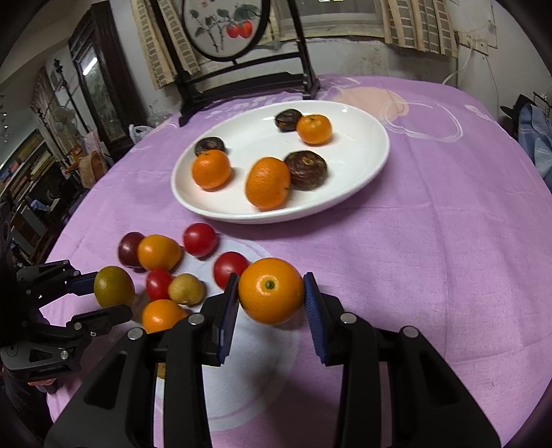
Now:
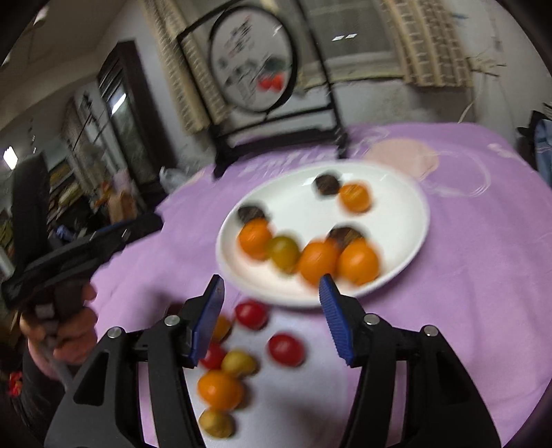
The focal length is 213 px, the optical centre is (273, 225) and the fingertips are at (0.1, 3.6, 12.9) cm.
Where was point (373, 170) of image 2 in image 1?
[337, 106]
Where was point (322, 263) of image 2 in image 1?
[271, 176]
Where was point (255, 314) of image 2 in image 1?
[204, 237]
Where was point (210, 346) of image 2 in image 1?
[159, 273]
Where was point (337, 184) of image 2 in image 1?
[299, 118]
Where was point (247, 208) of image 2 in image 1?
[205, 140]
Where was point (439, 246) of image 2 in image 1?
[403, 178]
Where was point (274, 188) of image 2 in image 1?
[235, 123]
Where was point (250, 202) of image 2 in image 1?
[211, 136]
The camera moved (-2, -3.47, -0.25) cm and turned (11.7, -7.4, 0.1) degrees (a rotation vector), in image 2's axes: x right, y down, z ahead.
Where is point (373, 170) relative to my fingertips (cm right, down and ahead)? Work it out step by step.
Same point in image 1: (337, 106)
Lens distortion: too large to triangulate
Depth by eye ≈ 28.1 cm
Right of the camera ≈ 14.6 cm
Down from the camera ≈ -8.2 cm
Offset = (right, down, depth) - fingertips = (14.6, -8.2, 28.1) - (0.1, 3.6, 12.9) = (14.5, -11.8, 15.2) cm
Between the fingers? no
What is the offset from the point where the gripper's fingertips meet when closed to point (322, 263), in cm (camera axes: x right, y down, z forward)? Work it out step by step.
Same point in image 1: (271, 176)
Lens distortion: small
With the camera's turn undone = (271, 176) rotated by (-11.7, 7.4, -0.1) degrees = (298, 220)
Disparity in y = 220 - 263 = -43 px
Pixels from centre = 220 - 225 = -5 px
Depth = (focal length · move down - pixels from centre · move ahead) / disparity = (213 · (-3.47) - (-5) · (-0.25)) / (-43) = (-739.11 - 1.25) / (-43) = -740.36 / (-43) = 17.2 cm
Right of the camera ≈ 4.1 cm
Down from the camera ≈ 3.2 cm
Offset = (right, down, depth) - fingertips = (4.1, 3.2, 17.2) - (0.1, 3.6, 12.9) = (4.0, -0.4, 4.3) cm
Between the fingers? no
